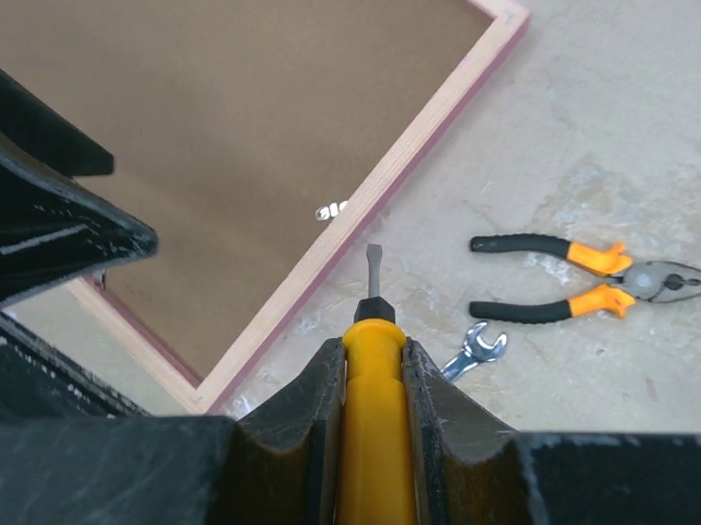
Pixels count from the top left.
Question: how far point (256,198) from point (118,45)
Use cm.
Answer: About 15.9 cm

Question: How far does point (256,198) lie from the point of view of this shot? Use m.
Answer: About 0.325 m

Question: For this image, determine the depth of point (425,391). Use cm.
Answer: About 9.6 cm

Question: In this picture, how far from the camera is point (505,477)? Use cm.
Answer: About 3.4 cm

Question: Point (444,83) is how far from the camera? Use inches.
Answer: About 11.6 in

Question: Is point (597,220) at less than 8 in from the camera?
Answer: No

